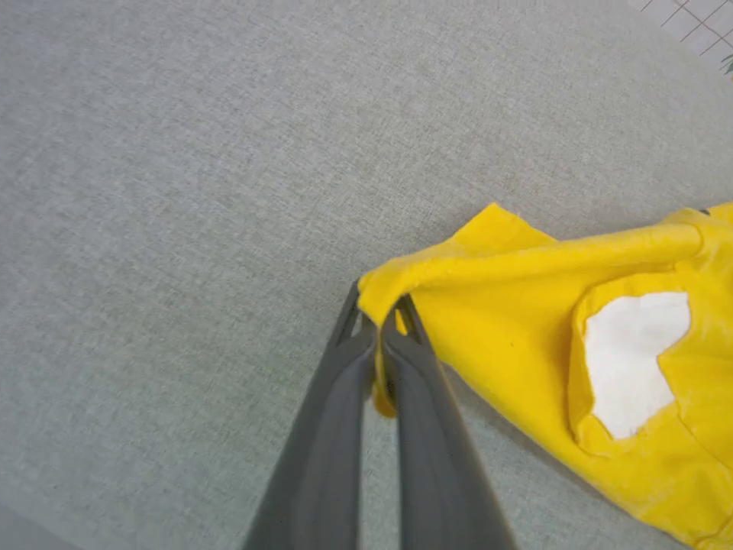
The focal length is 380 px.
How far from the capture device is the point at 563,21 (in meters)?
0.240

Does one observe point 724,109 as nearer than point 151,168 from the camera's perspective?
No

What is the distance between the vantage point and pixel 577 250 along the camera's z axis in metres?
0.139

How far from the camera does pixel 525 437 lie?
0.153 m

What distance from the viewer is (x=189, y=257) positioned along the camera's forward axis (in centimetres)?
14.1

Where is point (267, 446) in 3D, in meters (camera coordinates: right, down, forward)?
(-0.036, 0.061, 0.135)

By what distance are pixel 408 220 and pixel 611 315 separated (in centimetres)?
8.9

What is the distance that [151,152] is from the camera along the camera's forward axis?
0.484ft

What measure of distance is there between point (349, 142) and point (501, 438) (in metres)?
0.141

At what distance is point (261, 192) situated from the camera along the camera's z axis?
0.500ft

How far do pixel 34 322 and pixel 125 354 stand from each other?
3.3cm

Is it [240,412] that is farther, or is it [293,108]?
[293,108]

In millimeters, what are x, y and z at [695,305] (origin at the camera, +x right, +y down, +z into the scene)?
(141, 13, 155)

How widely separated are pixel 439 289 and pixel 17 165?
0.545 ft

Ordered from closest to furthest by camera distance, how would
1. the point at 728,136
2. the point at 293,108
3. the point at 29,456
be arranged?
the point at 29,456, the point at 293,108, the point at 728,136

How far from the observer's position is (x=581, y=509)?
151mm

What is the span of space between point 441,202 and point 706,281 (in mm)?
126

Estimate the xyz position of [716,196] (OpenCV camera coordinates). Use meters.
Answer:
(0.215, -0.048, 0.219)

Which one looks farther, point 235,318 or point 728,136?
point 728,136

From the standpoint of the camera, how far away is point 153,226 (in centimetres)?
14.1

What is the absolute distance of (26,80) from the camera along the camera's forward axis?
14.6 cm

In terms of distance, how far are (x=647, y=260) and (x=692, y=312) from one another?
32mm

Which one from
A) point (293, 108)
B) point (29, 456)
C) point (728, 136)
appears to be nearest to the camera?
point (29, 456)
